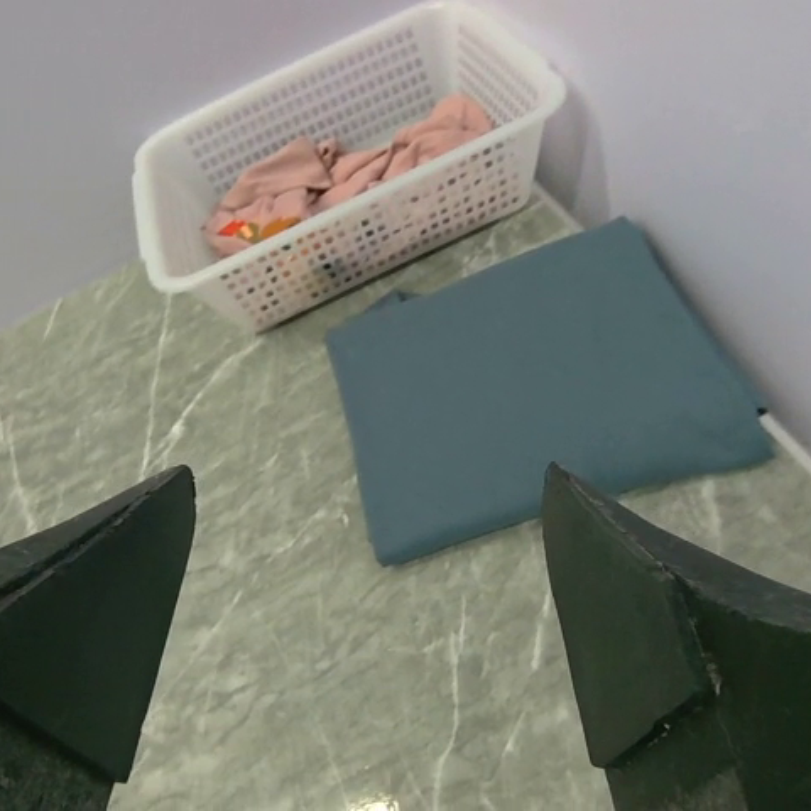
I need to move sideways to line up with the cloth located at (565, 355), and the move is 12.2 centimeters to the right.
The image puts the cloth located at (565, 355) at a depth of 44.9 centimeters.
